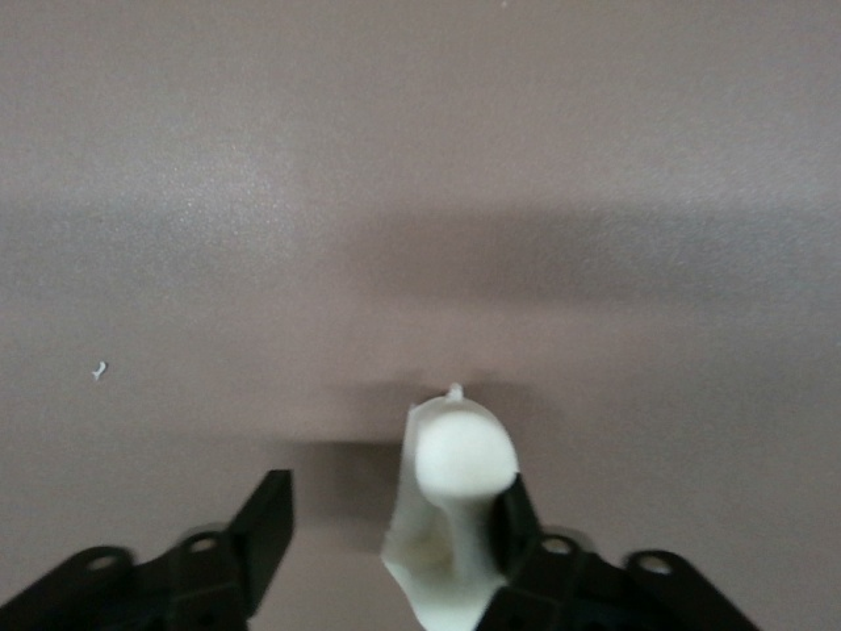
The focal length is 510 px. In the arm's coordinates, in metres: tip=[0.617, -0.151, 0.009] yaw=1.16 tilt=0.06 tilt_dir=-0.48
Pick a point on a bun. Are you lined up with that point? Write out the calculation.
Bun: at (454, 505)
Going straight down, the gripper lands at: (392, 513)
Error right in the image ≈ 0.019 m
Error up in the image ≈ 0.016 m
Image right, in the arm's axes = (cos(yaw), sin(yaw)) = (cos(1.16), sin(1.16)) = (0.399, 0.917)
Image up, in the arm's axes = (-sin(yaw), cos(yaw)) = (-0.917, 0.399)
Move = error right × image right + error up × image up = 0.019 × (0.399, 0.917) + 0.016 × (-0.917, 0.399) = (-0.007, 0.024) m
Goal = tip + move = (0.617, -0.151) + (-0.007, 0.024) = (0.610, -0.127) m
Length of the move = √((-0.007)² + 0.024²) = 0.025 m
Lined up (within 0.02 m)? 0.025 ≥ 0.02, so no
